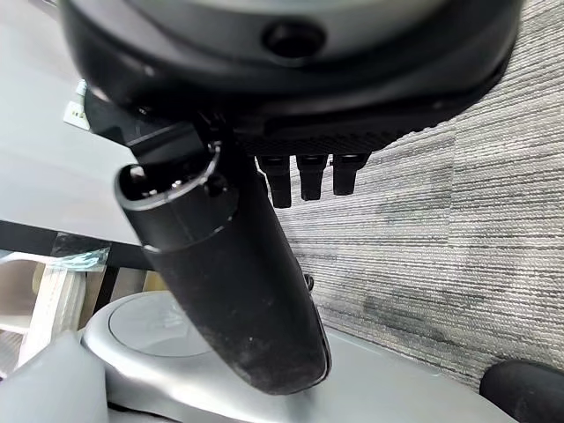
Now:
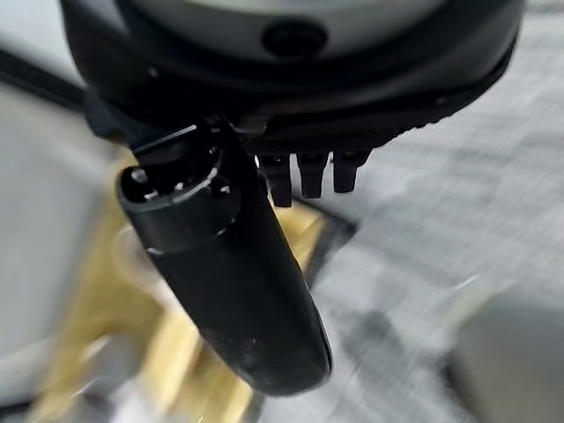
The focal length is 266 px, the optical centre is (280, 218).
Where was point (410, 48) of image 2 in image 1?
on the gripper
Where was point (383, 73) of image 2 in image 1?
on the gripper
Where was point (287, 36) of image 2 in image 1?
on the gripper
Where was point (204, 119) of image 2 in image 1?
on the gripper
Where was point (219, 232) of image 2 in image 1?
on the gripper
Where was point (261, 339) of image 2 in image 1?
on the gripper
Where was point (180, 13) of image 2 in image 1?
on the gripper
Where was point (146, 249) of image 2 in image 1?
on the gripper
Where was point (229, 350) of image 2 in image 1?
on the gripper
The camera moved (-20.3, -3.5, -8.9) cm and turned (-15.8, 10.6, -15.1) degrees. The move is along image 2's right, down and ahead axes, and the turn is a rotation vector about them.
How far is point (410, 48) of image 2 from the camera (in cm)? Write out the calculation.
Same point in image 1: it moves with the camera, so can't triangulate
Depth ~ 4.5 cm
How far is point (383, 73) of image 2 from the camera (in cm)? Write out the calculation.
Same point in image 1: it moves with the camera, so can't triangulate
Depth ~ 4.9 cm
